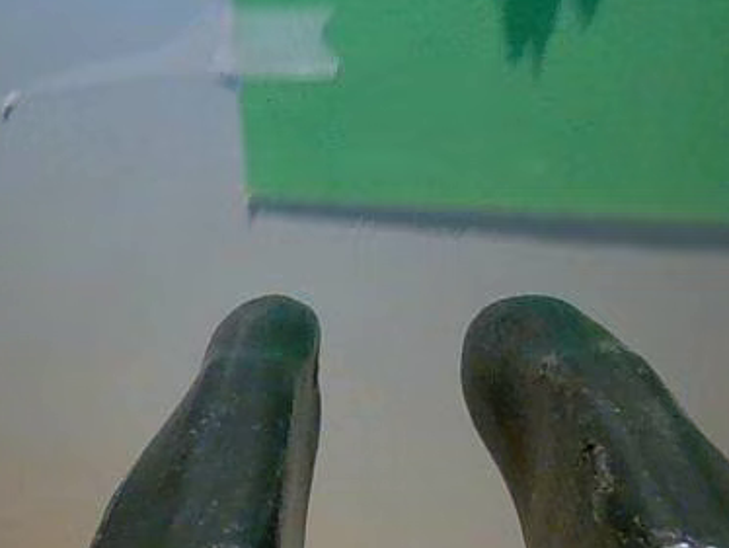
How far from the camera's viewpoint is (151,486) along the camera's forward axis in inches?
2.50

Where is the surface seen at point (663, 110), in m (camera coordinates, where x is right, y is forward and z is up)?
(0.193, 0.514, 0.106)

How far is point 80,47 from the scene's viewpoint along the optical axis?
51.1cm

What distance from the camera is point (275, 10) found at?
487 mm

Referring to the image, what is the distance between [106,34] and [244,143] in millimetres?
112

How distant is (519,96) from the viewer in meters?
0.511

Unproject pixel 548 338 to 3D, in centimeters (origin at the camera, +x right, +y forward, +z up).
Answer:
(1.9, 8.3, -0.7)

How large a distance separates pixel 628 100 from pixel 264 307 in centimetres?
47.7

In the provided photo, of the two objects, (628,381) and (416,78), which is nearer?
(628,381)

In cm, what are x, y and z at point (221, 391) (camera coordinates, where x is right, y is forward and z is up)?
(-1.3, 7.3, -1.1)

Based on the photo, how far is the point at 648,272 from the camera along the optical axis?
0.583 meters

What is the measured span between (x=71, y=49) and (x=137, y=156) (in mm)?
83

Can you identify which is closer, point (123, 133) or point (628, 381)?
point (628, 381)

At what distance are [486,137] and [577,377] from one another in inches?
18.40

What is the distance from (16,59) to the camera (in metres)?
0.519

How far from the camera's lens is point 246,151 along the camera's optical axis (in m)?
0.543

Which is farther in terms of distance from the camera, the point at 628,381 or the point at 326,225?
the point at 326,225

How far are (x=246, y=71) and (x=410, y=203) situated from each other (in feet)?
0.473

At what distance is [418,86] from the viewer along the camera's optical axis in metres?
0.510

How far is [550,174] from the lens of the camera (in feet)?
1.773

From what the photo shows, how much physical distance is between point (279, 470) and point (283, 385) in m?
0.010
